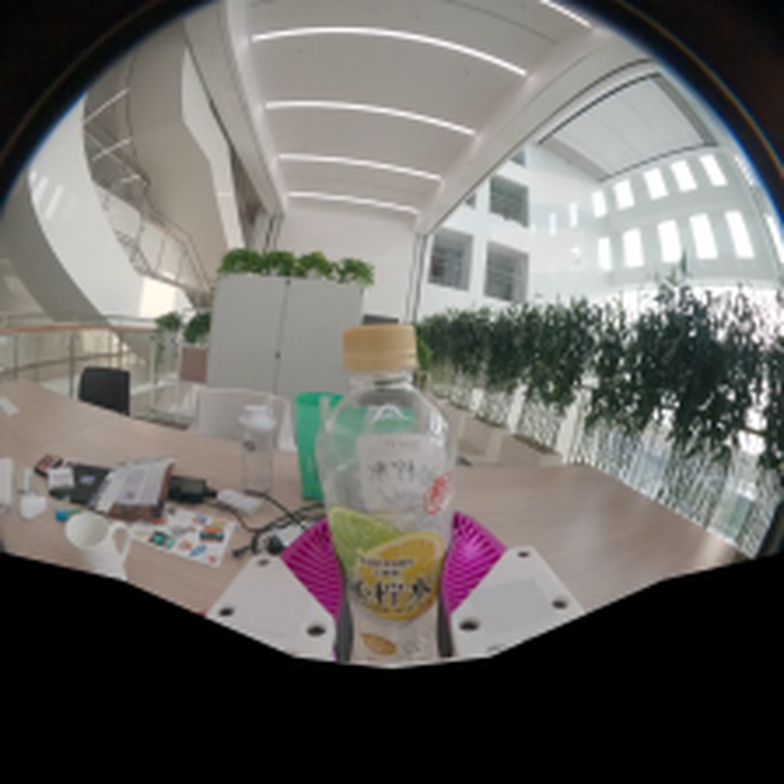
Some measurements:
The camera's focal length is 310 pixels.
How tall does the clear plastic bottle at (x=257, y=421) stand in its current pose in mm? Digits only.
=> 196
